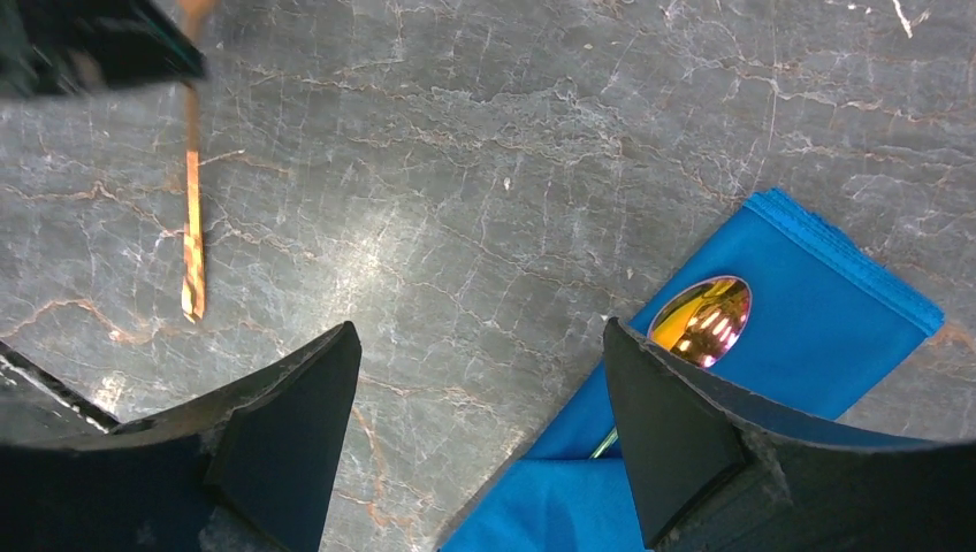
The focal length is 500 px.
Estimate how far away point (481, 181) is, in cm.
24.4
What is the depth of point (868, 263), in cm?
20.1
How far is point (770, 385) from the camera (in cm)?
21.5
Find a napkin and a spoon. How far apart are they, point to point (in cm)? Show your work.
Napkin: pixel (838, 322), depth ~ 20.6 cm
Spoon: pixel (700, 322), depth ~ 21.5 cm
Gap in the image plane ~ 5.4 cm
Depth gap = 21.5 - 20.6 = 0.9 cm
Total distance = sqrt(gap in the image plane**2 + depth gap**2) = sqrt(5.4**2 + 0.9**2) = 5.5 cm
